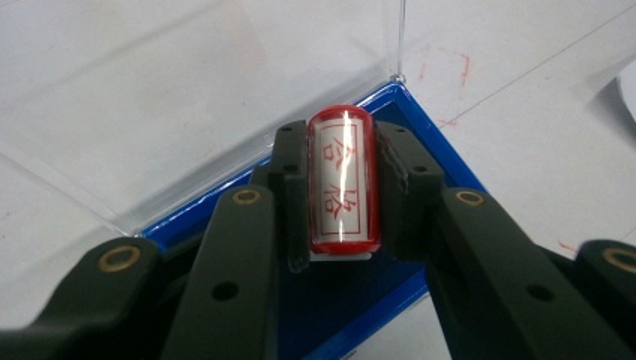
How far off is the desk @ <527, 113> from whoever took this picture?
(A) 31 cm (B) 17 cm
B
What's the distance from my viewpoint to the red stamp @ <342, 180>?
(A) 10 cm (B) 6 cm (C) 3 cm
A
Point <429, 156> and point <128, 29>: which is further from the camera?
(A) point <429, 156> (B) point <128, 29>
B
